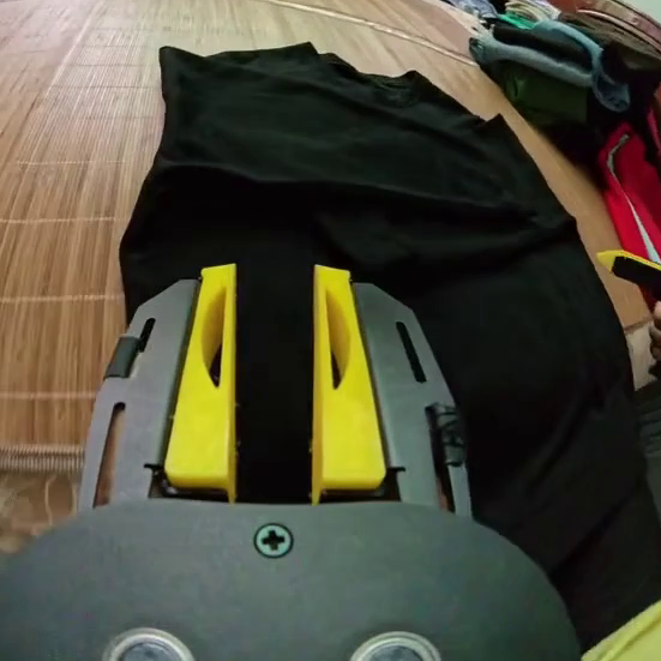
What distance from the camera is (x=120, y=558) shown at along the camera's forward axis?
1.64 inches

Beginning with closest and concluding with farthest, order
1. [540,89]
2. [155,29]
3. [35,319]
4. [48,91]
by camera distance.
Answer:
[35,319]
[48,91]
[155,29]
[540,89]

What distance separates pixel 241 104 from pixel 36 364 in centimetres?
32.3

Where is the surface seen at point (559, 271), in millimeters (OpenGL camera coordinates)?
(314, 67, -406)

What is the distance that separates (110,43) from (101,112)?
18.0 cm

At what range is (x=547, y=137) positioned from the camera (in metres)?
0.739

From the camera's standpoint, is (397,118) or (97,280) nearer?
(97,280)

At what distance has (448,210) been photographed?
348mm

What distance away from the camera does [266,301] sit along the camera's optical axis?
24.0 centimetres

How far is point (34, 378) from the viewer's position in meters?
0.168

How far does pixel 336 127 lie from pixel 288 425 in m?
0.320

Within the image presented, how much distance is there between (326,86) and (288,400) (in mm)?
386

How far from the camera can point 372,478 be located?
0.068 meters

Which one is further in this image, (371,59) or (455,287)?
(371,59)

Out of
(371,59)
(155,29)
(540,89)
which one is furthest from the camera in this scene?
(540,89)

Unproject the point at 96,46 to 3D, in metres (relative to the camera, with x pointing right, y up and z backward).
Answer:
(-0.312, 0.387, -0.281)

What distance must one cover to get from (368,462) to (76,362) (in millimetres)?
208

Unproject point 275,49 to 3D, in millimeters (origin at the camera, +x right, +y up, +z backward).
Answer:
(-66, 404, -379)

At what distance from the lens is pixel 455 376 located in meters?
0.279

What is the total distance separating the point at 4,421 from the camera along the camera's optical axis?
150 mm

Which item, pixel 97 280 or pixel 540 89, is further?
pixel 540 89

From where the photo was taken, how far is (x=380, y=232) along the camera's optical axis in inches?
11.80

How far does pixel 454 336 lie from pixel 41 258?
0.350 m
